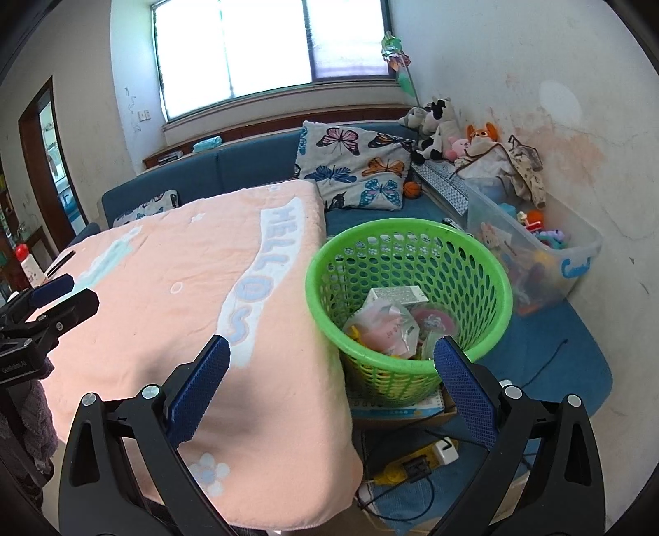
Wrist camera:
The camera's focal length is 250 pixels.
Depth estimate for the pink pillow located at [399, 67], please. not in frame
Which is farther out, the surface at [489, 141] or the butterfly pillow located at [354, 173]? the butterfly pillow located at [354, 173]
